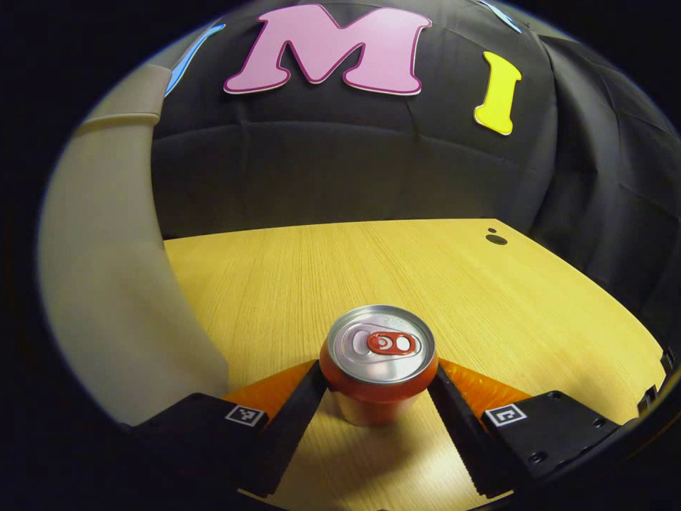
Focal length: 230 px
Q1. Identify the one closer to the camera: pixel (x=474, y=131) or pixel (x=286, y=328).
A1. pixel (x=286, y=328)

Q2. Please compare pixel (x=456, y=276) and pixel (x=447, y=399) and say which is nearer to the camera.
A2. pixel (x=447, y=399)

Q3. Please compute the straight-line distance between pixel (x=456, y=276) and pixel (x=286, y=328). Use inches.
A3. ~10.8 inches

